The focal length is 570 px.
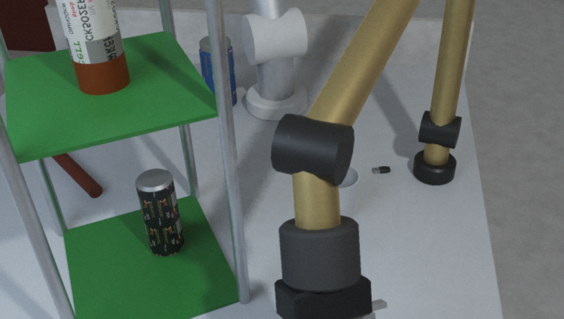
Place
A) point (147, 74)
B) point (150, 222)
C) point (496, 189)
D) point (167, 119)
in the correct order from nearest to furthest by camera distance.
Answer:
point (167, 119), point (147, 74), point (150, 222), point (496, 189)

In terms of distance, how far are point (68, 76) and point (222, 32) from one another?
0.816 feet

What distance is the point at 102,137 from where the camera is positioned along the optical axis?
582 mm

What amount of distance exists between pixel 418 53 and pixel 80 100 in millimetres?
925

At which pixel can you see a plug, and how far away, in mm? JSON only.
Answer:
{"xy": [381, 169], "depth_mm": 1020}

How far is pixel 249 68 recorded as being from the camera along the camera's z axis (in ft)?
4.574

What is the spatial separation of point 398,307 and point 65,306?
429 mm

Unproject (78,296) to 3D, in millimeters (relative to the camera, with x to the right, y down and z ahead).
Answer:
(-288, 195, 802)

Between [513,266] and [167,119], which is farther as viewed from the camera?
[513,266]

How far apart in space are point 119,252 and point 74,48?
1.188ft

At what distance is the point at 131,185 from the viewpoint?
101.9cm

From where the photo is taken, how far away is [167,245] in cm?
84.4

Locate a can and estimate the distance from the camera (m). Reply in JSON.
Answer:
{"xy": [160, 212], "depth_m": 0.806}

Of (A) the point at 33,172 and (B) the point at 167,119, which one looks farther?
(A) the point at 33,172

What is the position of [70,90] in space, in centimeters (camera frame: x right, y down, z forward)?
(-25.0, -8.1, 66.8)

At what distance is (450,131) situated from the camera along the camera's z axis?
930 millimetres

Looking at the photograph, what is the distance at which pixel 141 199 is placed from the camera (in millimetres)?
799

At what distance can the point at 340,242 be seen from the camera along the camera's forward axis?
1.626 feet

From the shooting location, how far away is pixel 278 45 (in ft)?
3.609
